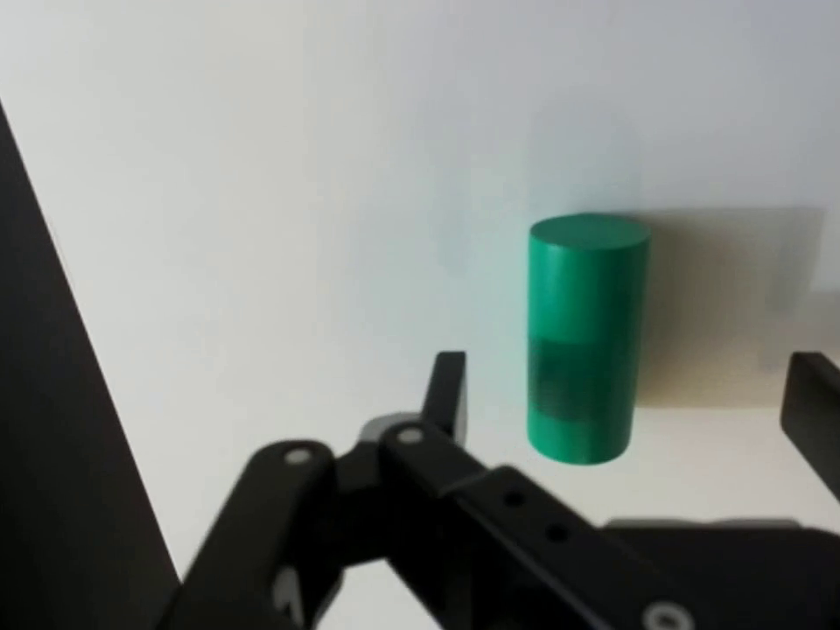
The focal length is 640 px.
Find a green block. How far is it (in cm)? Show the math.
Location: (585, 341)
Endpoints: (567, 463), (592, 213)
Span in pixels = √((592 - 567)² + (463 - 213)²) = 251 px
Actual span ≈ 6.4 cm
Distance = focal length · actual span / span in pixels = 640 · 6.4 / 251 = 16.3 cm
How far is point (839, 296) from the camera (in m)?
0.17
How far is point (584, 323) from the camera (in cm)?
14.9
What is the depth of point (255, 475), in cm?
10.6
